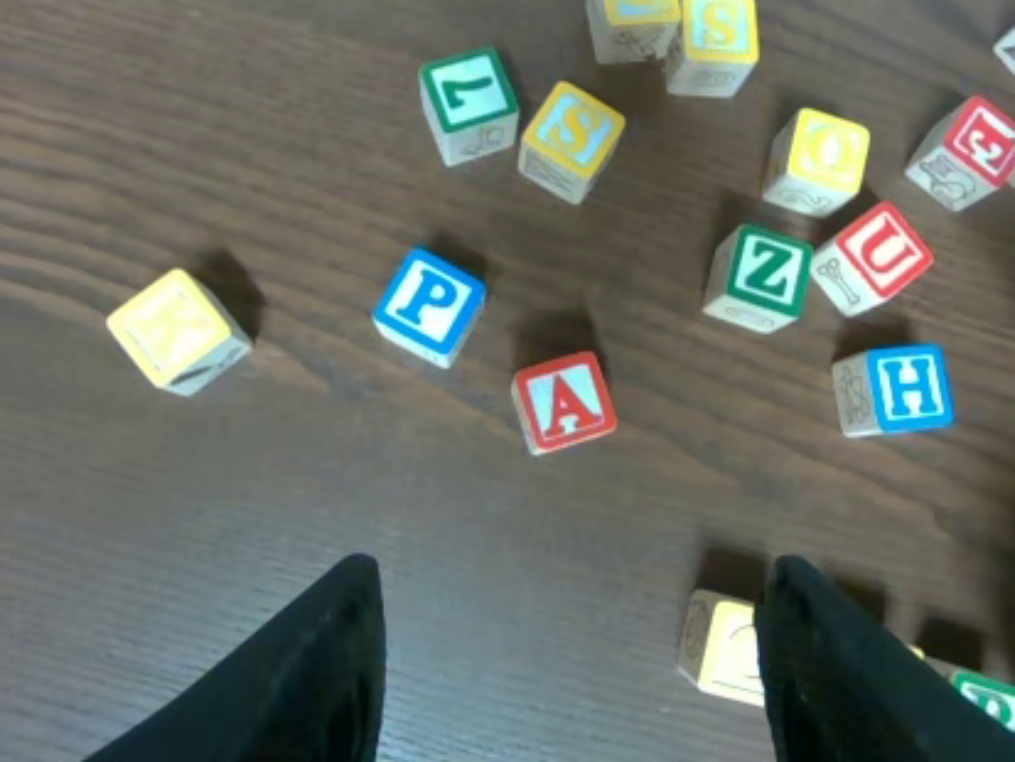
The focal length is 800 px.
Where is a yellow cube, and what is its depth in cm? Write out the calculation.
Position in the image: (814, 173)
Endpoints: (801, 213), (831, 117)
Apparent span = sqrt((831 - 801)^2 + (213 - 117)^2) = 101 px
True span ≈ 3.9 cm
Distance from the camera = focal length * true span / apparent span = 800 * 3.9 / 101 = 30.9 cm
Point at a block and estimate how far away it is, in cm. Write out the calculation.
Position in the image: (175, 330)
Endpoints: (145, 290), (213, 377)
Apparent span = sqrt((213 - 145)^2 + (377 - 290)^2) = 110 px
True span ≈ 3.7 cm
Distance from the camera = focal length * true span / apparent span = 800 * 3.7 / 110 = 26.9 cm
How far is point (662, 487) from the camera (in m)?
0.306
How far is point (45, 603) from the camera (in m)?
0.272
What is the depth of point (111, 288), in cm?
29.6
